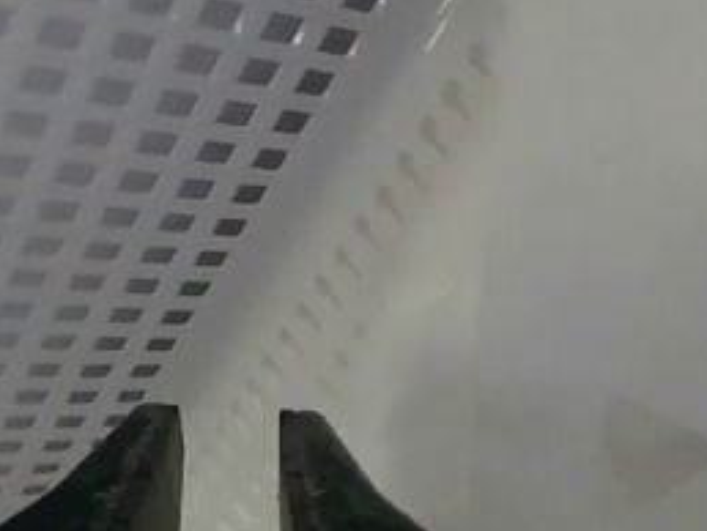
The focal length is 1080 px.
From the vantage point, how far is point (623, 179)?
197mm

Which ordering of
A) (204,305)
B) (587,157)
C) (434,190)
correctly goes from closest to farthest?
(587,157) → (434,190) → (204,305)

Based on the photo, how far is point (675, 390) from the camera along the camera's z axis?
19.5 centimetres

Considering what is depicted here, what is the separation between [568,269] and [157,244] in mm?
94

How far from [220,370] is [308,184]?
6.3 cm

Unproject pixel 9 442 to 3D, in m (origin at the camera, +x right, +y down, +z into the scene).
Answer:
(-0.089, 0.046, 0.268)

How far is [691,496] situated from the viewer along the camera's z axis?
195 mm

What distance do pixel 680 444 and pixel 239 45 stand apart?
0.369 feet

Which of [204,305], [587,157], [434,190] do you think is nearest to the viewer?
[587,157]

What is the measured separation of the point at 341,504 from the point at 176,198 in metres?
0.143

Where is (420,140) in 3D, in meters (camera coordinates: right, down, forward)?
(0.014, -0.026, 0.228)

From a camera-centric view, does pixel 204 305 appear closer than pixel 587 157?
No

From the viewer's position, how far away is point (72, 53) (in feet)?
0.630

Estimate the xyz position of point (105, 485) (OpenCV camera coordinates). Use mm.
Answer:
(-26, 23, 109)

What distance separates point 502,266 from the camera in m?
0.216

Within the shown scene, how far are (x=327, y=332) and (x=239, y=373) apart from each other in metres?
0.035

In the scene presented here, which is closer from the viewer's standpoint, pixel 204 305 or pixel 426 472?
pixel 426 472

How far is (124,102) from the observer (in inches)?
8.22

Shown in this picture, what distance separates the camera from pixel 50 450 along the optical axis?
280mm

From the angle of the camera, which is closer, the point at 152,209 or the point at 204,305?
the point at 152,209

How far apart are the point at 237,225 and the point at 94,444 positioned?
82 millimetres

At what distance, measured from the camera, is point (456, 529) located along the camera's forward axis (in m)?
0.234

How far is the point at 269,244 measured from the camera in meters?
0.258
